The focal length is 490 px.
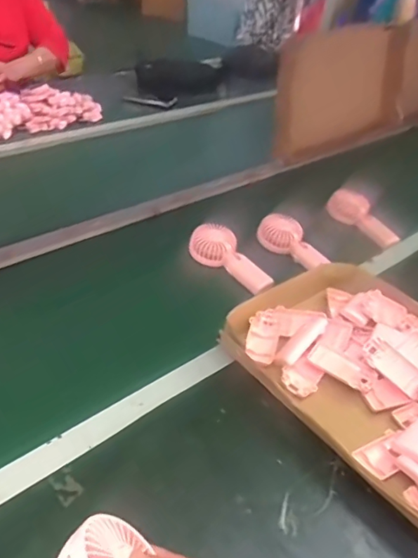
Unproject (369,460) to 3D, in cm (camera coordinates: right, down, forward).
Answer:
(19.5, 22.2, 60.0)

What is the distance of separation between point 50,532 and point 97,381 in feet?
1.76

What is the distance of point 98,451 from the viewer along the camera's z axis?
57.6 cm

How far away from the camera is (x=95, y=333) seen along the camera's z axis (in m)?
1.02

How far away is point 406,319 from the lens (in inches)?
31.41

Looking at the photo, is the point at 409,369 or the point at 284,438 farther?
the point at 409,369

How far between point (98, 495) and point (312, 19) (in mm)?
2139

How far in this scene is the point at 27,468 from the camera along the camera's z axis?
1.798ft

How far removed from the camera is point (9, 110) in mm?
1270

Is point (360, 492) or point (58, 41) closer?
point (360, 492)

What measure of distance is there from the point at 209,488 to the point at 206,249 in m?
0.46

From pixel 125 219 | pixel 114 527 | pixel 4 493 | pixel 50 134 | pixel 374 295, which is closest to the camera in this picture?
pixel 114 527

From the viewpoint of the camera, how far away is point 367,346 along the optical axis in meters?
0.71

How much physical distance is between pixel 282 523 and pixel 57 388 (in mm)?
612

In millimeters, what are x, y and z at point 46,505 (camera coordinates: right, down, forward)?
(-175, 243, 513)

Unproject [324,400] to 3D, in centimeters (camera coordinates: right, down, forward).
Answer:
(15.6, 16.4, 66.1)

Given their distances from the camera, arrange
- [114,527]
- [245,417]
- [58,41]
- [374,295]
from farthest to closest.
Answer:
1. [58,41]
2. [374,295]
3. [245,417]
4. [114,527]

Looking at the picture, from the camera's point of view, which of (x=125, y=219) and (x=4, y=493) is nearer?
(x=4, y=493)

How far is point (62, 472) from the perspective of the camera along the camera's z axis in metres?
0.55

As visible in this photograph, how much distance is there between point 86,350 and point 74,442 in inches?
17.59

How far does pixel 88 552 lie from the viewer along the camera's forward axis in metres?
0.34

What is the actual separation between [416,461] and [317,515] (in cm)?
13.4

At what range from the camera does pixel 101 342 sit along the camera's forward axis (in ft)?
3.37
